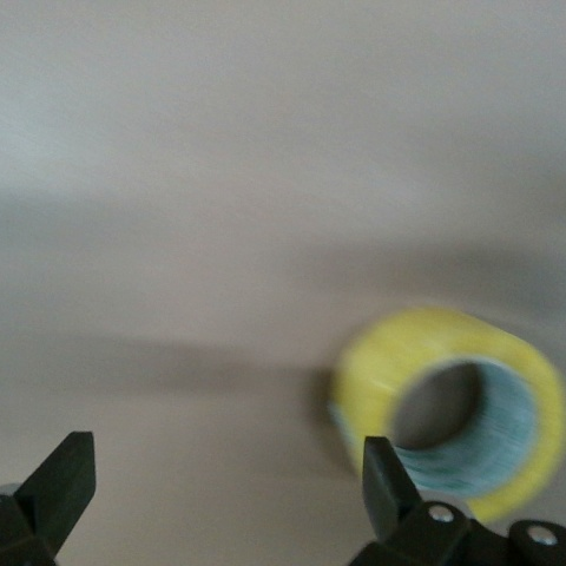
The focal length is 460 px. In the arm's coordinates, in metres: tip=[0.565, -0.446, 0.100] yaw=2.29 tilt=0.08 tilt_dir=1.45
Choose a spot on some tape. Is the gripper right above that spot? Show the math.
Tape: pixel (505, 456)
Where the gripper would land: (231, 371)
Gap right in the image: about 0.147 m
Gap up in the image: about -0.044 m
Image right, in the arm's axes = (cos(yaw), sin(yaw)) = (cos(2.29), sin(2.29)) = (-0.659, 0.752)
Image up, in the arm's axes = (-sin(yaw), cos(yaw)) = (-0.752, -0.659)
Move = gap right * image right + gap up * image up = 0.147 * (-0.659, 0.752) + (-0.044) * (-0.752, -0.659) = (-0.064, 0.140) m
Target = tip + move = (0.565, -0.446) + (-0.064, 0.140) = (0.501, -0.306) m
Length of the move = sqrt((-0.064)^2 + 0.140^2) = 0.154 m
Lined up (within 0.02 m)? 0.154 >= 0.02, so no
